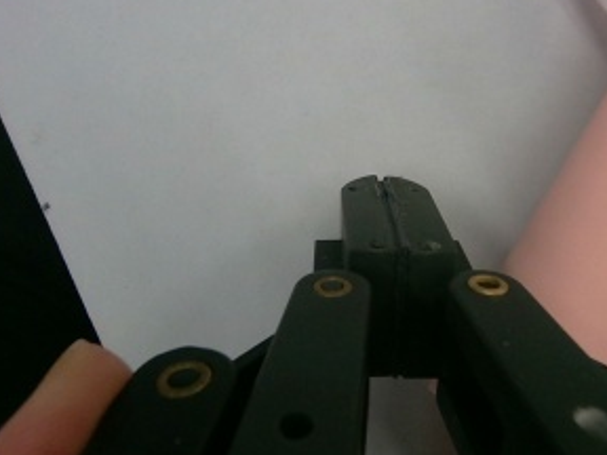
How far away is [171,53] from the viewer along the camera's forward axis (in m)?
0.13

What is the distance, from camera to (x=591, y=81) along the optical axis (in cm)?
11.3

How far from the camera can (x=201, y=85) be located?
13.1 centimetres

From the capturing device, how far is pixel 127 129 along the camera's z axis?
0.13 metres

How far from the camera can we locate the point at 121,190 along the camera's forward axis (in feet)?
0.42

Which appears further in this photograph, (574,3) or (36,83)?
(36,83)

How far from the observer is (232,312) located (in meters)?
0.12

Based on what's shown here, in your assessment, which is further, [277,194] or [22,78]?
[22,78]

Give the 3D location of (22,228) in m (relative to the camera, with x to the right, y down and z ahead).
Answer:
(-0.076, 0.000, 0.133)

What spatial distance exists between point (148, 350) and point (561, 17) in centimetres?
13.9

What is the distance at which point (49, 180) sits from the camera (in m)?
0.13

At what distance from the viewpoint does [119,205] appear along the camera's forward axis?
0.413ft

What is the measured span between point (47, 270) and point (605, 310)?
13.2 cm

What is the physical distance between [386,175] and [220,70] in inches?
2.21

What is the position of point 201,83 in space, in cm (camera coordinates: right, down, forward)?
(-2.8, -4.0, 13.1)

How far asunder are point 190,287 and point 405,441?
0.205 ft

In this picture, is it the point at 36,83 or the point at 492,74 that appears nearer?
the point at 492,74

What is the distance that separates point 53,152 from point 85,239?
0.03 meters

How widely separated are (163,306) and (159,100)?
0.187 feet

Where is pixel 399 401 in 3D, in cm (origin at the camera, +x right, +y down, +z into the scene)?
(1.9, 3.5, 9.0)

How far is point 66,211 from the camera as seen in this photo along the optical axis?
128mm
